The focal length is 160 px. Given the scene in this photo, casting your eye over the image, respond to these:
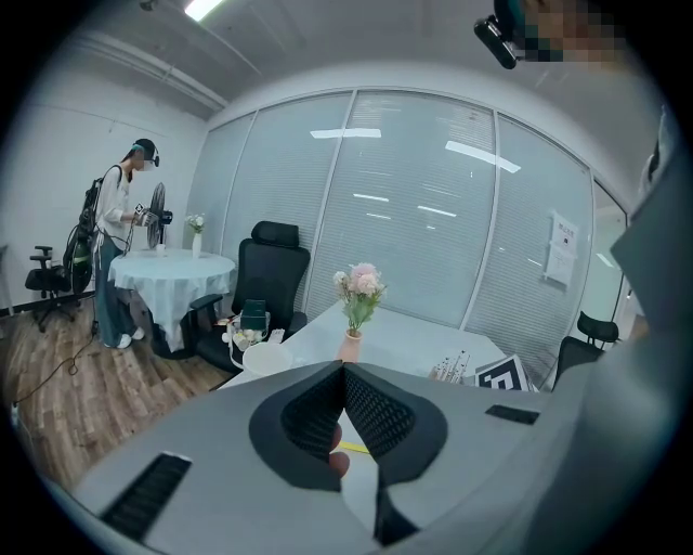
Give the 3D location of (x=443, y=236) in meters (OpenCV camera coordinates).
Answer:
(0.590, -0.245, 0.903)

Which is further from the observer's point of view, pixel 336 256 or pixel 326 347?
pixel 336 256

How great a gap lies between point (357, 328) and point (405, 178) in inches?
38.73

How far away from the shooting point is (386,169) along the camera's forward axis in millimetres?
948

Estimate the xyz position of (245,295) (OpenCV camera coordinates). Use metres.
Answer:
(-0.728, 0.133, 1.057)

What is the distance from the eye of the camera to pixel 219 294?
91.3 centimetres

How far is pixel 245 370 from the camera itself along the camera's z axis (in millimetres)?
261

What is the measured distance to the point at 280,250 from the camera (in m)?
1.123

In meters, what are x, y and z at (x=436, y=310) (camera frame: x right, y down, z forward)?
(0.577, 0.217, 0.962)

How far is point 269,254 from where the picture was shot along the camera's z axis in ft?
3.647

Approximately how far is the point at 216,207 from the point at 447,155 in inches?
86.75

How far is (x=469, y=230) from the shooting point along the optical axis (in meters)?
0.850

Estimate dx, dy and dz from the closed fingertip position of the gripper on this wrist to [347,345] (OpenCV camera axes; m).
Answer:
(-0.008, 0.118, 0.281)

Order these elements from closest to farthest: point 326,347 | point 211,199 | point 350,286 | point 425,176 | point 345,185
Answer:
point 350,286
point 326,347
point 425,176
point 345,185
point 211,199

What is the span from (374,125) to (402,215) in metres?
0.726

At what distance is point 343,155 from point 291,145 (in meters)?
0.510

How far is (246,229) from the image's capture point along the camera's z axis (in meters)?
1.339

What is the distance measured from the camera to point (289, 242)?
112.1 centimetres

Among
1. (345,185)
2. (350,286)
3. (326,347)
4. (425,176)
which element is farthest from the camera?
(345,185)

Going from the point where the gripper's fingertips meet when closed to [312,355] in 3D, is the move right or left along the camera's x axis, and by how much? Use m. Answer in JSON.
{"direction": "left", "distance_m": 0.114}

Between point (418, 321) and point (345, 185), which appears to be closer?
point (418, 321)

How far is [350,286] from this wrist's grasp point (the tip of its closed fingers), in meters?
0.283

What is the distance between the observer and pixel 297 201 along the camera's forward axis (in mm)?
1160

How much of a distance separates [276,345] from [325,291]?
826mm

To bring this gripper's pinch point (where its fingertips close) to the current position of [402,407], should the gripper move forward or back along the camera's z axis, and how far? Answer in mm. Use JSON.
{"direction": "back", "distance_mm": 57}

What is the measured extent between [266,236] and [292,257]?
0.251 m

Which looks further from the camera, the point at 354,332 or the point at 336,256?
the point at 336,256
